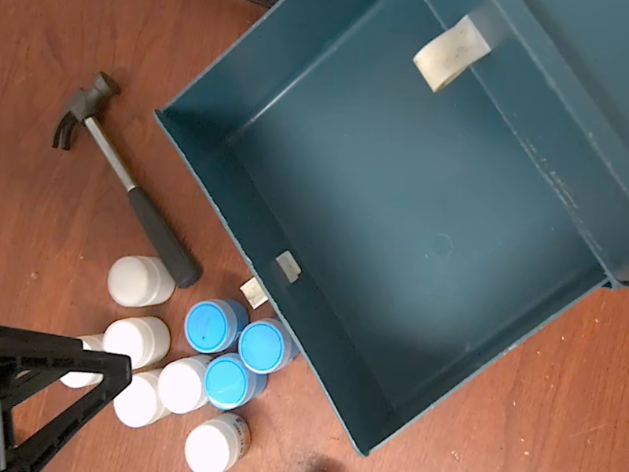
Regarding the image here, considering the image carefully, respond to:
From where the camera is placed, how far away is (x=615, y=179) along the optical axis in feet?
0.403

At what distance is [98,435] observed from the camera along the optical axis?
42.6 cm

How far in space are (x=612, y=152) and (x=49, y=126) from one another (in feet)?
1.452

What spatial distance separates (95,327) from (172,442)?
0.102m

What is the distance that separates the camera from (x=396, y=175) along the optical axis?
1.093ft

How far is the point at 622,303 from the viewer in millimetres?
314

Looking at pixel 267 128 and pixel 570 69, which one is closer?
pixel 570 69

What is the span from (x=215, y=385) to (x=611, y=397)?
0.852ft

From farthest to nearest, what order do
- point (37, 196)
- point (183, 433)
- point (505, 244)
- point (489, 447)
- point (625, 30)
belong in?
point (37, 196), point (183, 433), point (489, 447), point (505, 244), point (625, 30)

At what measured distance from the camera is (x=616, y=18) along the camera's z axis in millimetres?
127

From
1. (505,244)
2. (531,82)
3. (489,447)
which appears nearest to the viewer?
(531,82)

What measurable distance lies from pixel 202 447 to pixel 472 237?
0.728ft

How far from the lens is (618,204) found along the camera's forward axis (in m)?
0.132

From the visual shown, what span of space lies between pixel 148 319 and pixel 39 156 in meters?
0.162

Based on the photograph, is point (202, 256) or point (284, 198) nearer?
point (284, 198)

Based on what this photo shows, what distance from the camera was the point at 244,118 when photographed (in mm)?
363

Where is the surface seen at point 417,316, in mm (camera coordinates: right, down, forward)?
(66, 48, 326)

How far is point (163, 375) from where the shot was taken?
379mm

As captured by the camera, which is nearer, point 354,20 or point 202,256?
point 354,20

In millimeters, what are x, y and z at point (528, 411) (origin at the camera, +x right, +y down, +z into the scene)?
(141, 108, 327)

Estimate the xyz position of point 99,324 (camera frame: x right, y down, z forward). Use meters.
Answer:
(-0.161, 0.065, 0.432)

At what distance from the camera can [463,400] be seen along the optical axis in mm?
340

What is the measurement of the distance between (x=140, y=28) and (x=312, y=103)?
171 millimetres
